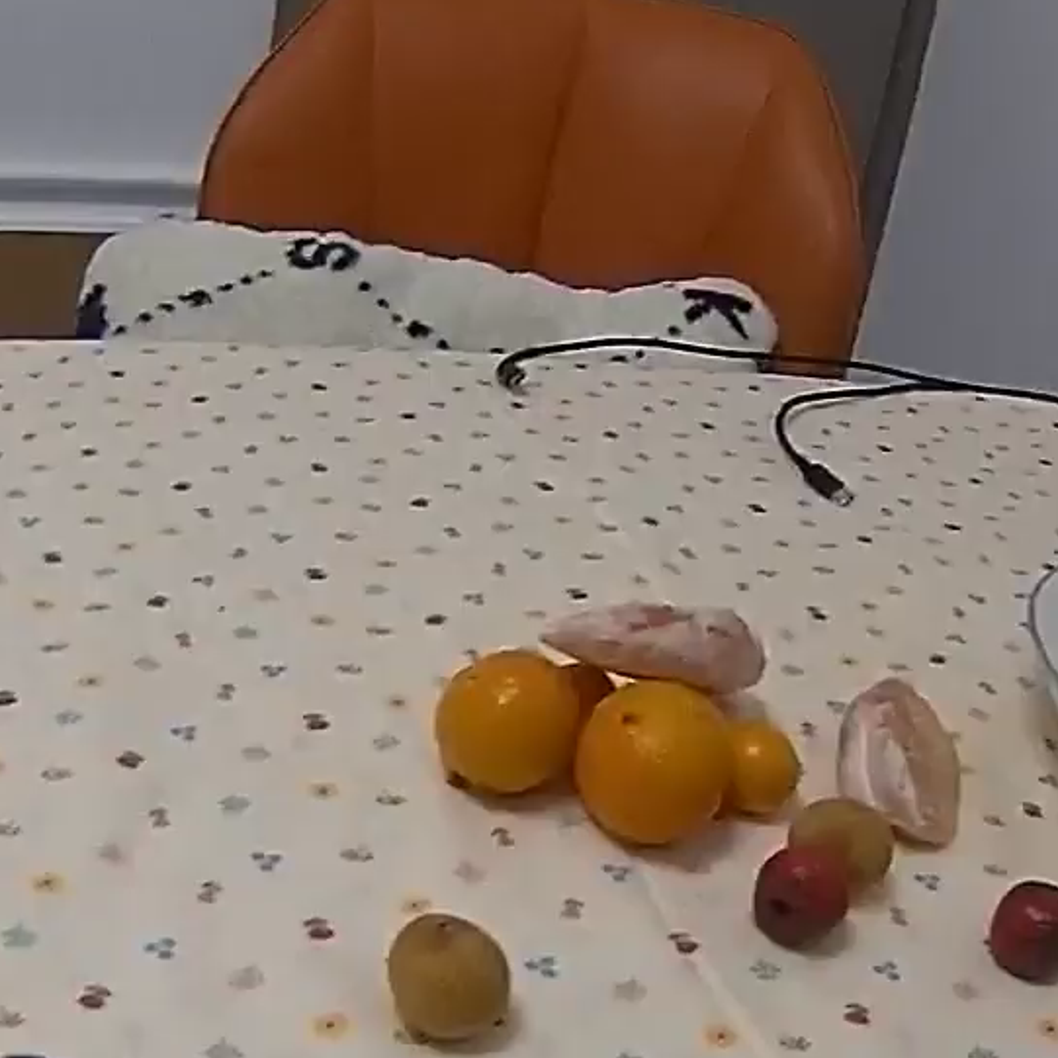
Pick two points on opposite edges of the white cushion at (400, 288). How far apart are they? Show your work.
Real size ≈ 46.5 cm
Endpoints: (85, 277), (763, 302)
Apparent size = √((763 - 85)² + (302 - 277)²) = 678 px
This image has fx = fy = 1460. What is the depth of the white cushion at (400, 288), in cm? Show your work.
Distance from the camera = focal length × real size / apparent size = 1460 × 46.5 / 678 = 100.1 cm
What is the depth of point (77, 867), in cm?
33.5
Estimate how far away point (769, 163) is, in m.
0.98
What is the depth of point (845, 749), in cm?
41.8
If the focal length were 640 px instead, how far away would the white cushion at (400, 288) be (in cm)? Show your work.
Distance from the camera = focal length × real size / apparent size = 640 × 46.5 / 678 = 43.9 cm
